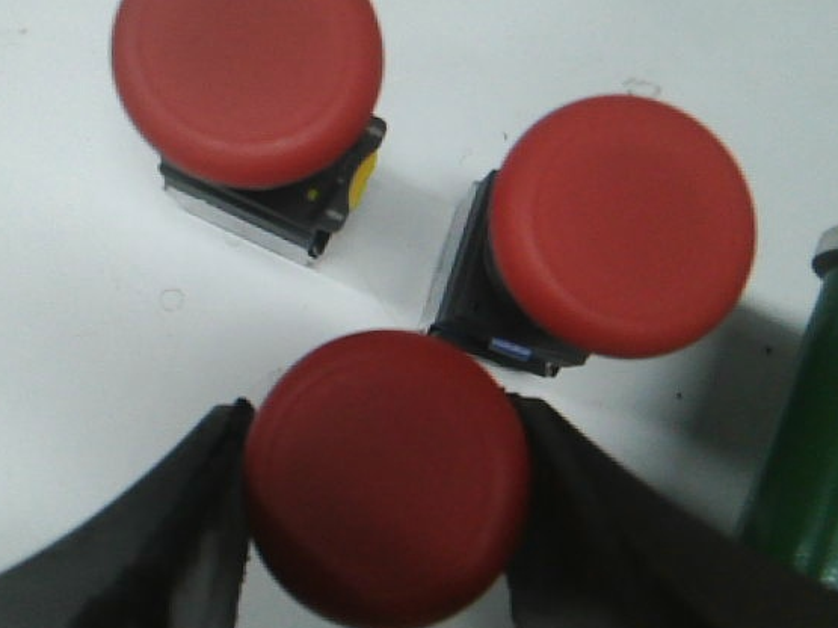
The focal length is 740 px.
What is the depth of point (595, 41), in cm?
19.1
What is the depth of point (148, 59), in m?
0.10
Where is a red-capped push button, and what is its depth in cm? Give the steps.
Location: (622, 225)
Opposite edges: (489, 227), (754, 227)
Size in pixels = 754 - 489 = 265 px
Real size ≈ 3.8 cm
Distance from the camera = focal length · real size / size in pixels = 740 · 3.8 / 265 = 10.6 cm
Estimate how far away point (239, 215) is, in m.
0.15
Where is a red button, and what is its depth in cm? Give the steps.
Location: (388, 464)
Opposite edges: (246, 481), (527, 481)
Size in pixels = 527 - 246 = 281 px
Real size ≈ 3.9 cm
Distance from the camera = focal length · real size / size in pixels = 740 · 3.9 / 281 = 10.3 cm
